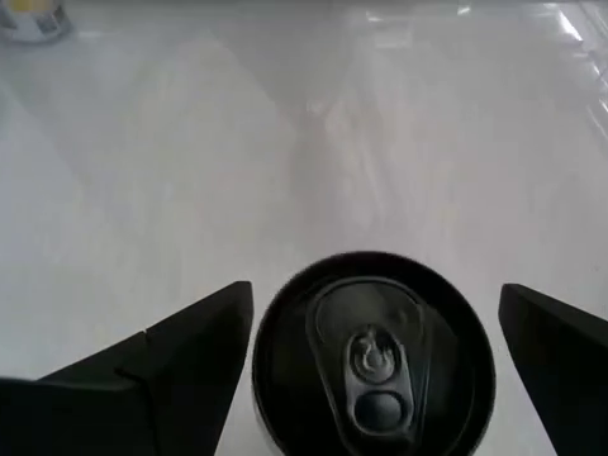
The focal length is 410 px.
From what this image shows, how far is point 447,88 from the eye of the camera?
14.94 inches

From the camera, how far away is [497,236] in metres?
0.292

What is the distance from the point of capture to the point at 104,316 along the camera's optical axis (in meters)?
0.263

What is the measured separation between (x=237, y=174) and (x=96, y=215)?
10.2 cm

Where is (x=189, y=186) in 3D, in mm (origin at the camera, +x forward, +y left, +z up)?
(317, 85, 31)

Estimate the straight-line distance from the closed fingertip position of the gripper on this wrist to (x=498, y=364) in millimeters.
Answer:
178

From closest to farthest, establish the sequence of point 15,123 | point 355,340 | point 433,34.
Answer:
1. point 355,340
2. point 15,123
3. point 433,34

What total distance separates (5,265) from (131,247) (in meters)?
0.077

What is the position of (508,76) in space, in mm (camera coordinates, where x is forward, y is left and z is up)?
(390, -203, 150)

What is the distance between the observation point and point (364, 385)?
8.5 centimetres

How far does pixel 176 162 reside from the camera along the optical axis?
0.329 meters

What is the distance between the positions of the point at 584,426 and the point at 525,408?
0.616 ft

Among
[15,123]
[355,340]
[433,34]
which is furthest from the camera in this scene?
[433,34]

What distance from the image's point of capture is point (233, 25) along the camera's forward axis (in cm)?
42.6

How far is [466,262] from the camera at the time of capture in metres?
0.280

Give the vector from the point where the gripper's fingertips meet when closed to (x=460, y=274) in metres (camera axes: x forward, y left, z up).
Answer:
(0.168, -0.088, -0.013)

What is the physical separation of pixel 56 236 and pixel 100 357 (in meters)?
0.264

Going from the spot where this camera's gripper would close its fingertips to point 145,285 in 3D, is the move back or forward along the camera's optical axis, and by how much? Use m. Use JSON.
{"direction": "forward", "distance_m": 0.166}

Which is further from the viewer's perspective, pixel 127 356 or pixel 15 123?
pixel 15 123

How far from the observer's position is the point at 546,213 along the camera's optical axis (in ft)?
0.992

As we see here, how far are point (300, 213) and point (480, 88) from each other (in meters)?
0.225

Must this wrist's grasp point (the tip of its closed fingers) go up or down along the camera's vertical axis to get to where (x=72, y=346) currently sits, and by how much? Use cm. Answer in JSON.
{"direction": "down", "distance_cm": 5.0}

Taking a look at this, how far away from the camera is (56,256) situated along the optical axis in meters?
0.286

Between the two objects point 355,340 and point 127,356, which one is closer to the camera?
point 127,356

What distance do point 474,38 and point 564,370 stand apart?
0.435 m

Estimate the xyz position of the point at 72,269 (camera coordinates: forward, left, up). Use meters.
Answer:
(0.280, 0.149, -0.027)

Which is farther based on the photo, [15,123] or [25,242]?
[15,123]
